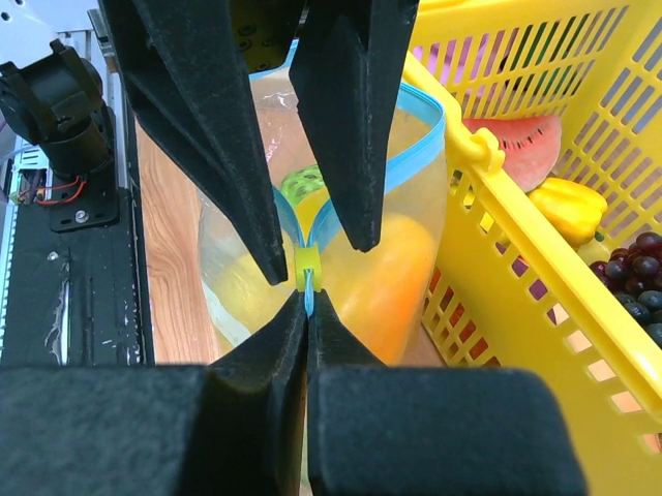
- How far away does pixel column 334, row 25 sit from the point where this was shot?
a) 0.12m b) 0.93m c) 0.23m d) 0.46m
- a
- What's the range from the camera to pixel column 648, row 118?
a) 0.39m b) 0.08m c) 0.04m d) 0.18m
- a
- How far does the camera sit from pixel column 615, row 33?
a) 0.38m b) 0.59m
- a
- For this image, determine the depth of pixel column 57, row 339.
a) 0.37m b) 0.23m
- a
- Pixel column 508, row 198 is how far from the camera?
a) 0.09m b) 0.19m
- b
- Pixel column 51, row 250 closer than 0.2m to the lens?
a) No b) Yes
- a
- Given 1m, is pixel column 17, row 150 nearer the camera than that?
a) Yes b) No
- a
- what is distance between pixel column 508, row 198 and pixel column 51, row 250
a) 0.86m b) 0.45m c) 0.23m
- b
